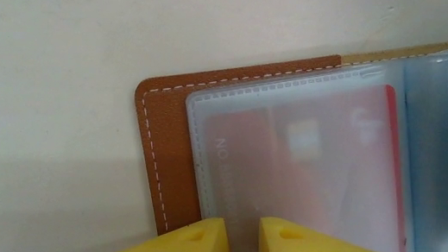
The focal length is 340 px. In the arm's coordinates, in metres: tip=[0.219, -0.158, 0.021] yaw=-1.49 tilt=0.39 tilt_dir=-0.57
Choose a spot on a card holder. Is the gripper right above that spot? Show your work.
Card holder: pixel (163, 151)
Spot straight below the gripper: (238, 230)
Error right in the picture ≈ -0.019 m
Error up in the picture ≈ 0.024 m
Picture right, in the arm's axes = (cos(yaw), sin(yaw)) = (cos(-1.49), sin(-1.49)) = (0.081, -0.997)
Picture up, in the arm's axes = (-sin(yaw), cos(yaw)) = (0.997, 0.081)
Move = error right · picture right + error up · picture up = -0.019 · (0.081, -0.997) + 0.024 · (0.997, 0.081) = (0.022, 0.021) m
New position = tip + move = (0.219, -0.158) + (0.022, 0.021) = (0.241, -0.137) m
Distance to move = √(0.022² + 0.021²) = 0.030 m
Lined up (within 0.02 m)? 0.030 ≥ 0.02, so no
